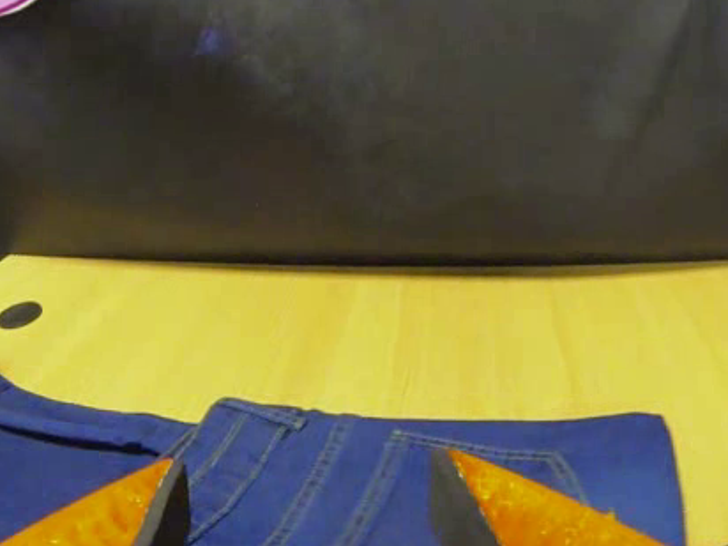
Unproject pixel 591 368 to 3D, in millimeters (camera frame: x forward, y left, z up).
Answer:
(419, -181, -88)

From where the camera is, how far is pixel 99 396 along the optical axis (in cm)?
43.0

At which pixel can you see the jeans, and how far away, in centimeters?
(357,485), 31.4 centimeters

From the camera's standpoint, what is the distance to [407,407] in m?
0.41

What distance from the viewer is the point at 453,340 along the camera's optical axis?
47.1cm

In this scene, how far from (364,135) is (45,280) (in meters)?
0.43

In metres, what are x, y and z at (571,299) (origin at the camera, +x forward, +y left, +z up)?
(0.505, -0.195, -0.031)

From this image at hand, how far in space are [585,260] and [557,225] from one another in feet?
0.19

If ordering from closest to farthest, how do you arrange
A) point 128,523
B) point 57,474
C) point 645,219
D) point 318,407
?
point 128,523 → point 57,474 → point 318,407 → point 645,219

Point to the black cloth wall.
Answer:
(317, 103)

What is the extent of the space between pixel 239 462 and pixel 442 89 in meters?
0.37

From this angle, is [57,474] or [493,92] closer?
[57,474]

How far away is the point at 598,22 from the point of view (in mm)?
410

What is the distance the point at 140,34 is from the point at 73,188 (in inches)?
8.78

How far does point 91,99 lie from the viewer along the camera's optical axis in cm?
49.6

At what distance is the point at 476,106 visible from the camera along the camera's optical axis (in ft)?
1.54

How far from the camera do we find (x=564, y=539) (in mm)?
103

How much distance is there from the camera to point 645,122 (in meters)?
0.46

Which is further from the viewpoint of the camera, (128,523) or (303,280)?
(303,280)
